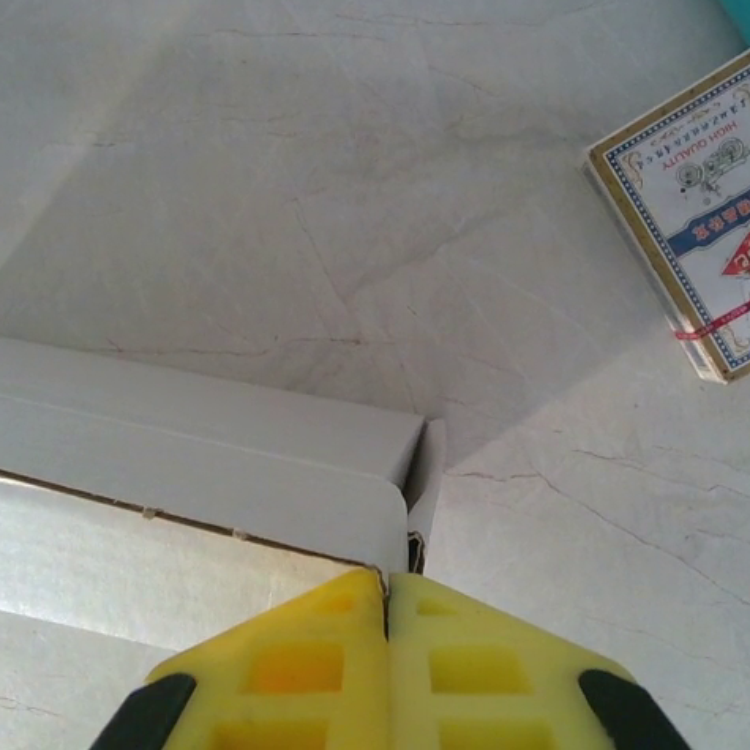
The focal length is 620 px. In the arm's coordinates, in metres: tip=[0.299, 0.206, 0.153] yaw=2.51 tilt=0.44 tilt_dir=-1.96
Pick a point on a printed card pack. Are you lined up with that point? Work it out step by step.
Printed card pack: at (738, 213)
Where the gripper would land: (426, 455)
Error right in the picture ≈ 0.100 m
Error up in the picture ≈ 0.080 m
Picture right, in the arm's axes = (cos(yaw), sin(yaw)) = (cos(2.51), sin(2.51)) = (-0.807, 0.590)
Picture up, in the arm's axes = (-sin(yaw), cos(yaw)) = (-0.590, -0.807)
Move = error right × picture right + error up × picture up = 0.100 × (-0.807, 0.590) + 0.080 × (-0.590, -0.807) = (-0.128, -0.006) m
New position = tip + move = (0.299, 0.206) + (-0.128, -0.006) = (0.171, 0.200) m
Length of the move = √((-0.128)² + (-0.006)²) = 0.128 m
Lined up (within 0.02 m)? 0.128 ≥ 0.02, so no
